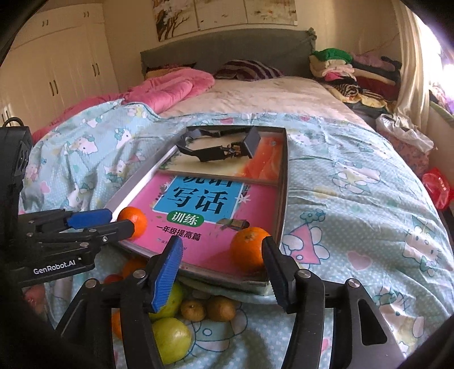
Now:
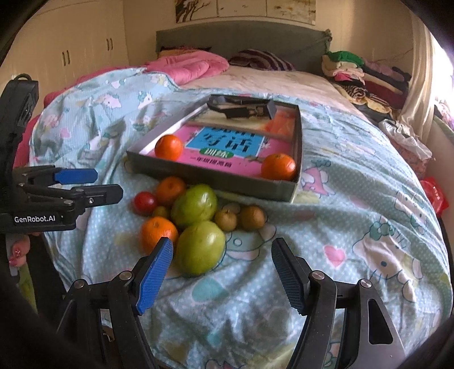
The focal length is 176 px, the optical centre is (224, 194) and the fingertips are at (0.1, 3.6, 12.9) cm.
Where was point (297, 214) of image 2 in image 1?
[272, 305]
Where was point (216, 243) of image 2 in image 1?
[180, 343]
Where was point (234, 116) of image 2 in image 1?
[208, 159]
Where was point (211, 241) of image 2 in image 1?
[173, 342]
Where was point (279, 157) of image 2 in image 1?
[248, 239]
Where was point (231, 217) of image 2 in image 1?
[196, 311]
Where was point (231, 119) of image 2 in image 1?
[206, 162]
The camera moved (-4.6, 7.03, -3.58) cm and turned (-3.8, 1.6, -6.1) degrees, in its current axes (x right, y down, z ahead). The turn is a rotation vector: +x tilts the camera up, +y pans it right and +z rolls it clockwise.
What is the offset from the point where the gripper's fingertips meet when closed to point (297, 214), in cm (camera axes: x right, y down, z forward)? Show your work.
Match in image 1: (272, 305)
Lens distortion: too large to triangulate
Depth ≈ 16.6 cm
Right of the camera ≈ 7.4 cm
Down from the camera ≈ 2.0 cm
From the fingertips = (right, down, depth) − fingertips = (7.4, 2.0, 16.6) − (0.1, 3.6, 12.9) = (7.3, -1.6, 3.7) cm
If I closed now, would that point be between the fingertips? no
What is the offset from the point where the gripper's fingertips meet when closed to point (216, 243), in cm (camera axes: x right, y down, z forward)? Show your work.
Match in image 1: (180, 343)
Lens distortion: too large to triangulate
Depth ≈ 14.4 cm
Right of the camera = (x − centre x) × depth ÷ focal length = (216 − 224) × 14.4 ÷ 176 = -0.7 cm
Down from the camera = (y − centre y) × depth ÷ focal length = (243 − 194) × 14.4 ÷ 176 = 4.0 cm
From the fingertips = (right, down, depth) − fingertips = (-0.7, 4.0, 14.4) − (0.1, 3.6, 12.9) = (-0.8, 0.4, 1.5) cm
If I closed now, would that point be between the fingertips? maybe
